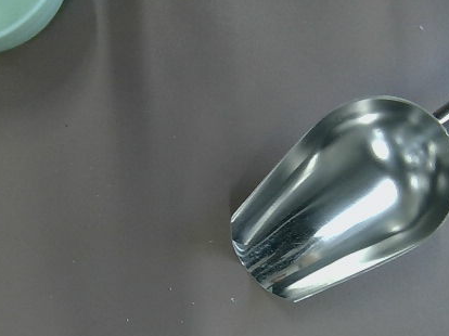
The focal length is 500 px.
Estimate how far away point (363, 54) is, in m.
0.343
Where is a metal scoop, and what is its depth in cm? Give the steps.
Pixel: (353, 196)
Endpoints: (377, 96), (438, 227)
Size in pixels = √((438 - 377)² + (227 - 96)²) = 145 px
Actual size ≈ 8.6 cm
Depth = focal length × actual size / size in pixels = 500 × 8.6 / 145 = 29.7 cm
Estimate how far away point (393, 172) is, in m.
0.315
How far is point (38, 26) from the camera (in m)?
0.325
